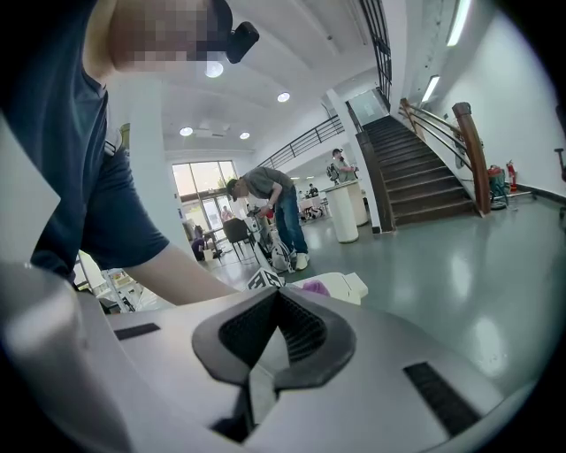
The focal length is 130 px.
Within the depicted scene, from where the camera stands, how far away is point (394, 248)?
3.527 feet

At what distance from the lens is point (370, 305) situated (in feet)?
2.139

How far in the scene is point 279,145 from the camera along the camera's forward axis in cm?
638.8

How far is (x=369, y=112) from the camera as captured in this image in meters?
4.443

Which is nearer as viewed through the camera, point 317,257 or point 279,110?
point 317,257

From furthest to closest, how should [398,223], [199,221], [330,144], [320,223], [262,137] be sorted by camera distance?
1. [262,137]
2. [199,221]
3. [330,144]
4. [320,223]
5. [398,223]

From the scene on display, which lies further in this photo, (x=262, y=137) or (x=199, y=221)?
(x=262, y=137)

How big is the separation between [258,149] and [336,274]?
27.025 feet

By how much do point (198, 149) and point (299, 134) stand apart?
488.6 centimetres

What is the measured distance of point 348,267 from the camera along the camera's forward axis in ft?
3.727

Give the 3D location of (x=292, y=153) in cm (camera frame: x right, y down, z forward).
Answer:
(53.8, -337.2, 606.9)

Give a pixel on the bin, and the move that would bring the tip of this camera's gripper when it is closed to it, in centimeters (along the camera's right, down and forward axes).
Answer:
(355,284), offset (26.5, 16.0, 29.9)

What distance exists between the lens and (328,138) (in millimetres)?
4808

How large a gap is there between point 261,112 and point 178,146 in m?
4.038

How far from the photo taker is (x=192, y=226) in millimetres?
5040

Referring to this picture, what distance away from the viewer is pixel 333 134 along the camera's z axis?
4878 millimetres

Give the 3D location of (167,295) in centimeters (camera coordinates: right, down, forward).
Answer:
(-24.8, 15.8, 21.9)

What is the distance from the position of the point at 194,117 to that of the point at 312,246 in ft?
20.071
